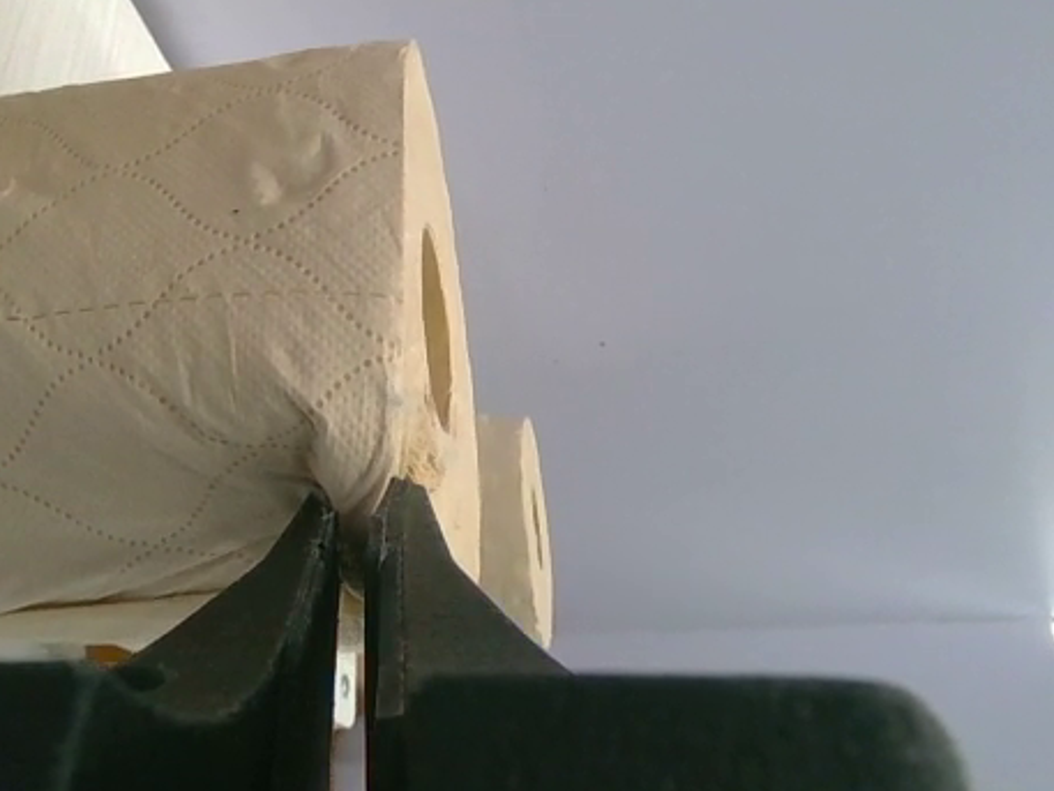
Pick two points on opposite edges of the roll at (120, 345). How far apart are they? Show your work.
Actual span ≈ 8.4 cm
Edges: (99, 83), (142, 600)
Span in the image = √((142 − 99)² + (600 − 83)²) = 519 px
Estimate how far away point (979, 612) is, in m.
0.906
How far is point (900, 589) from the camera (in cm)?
85.5
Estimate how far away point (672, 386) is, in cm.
56.1
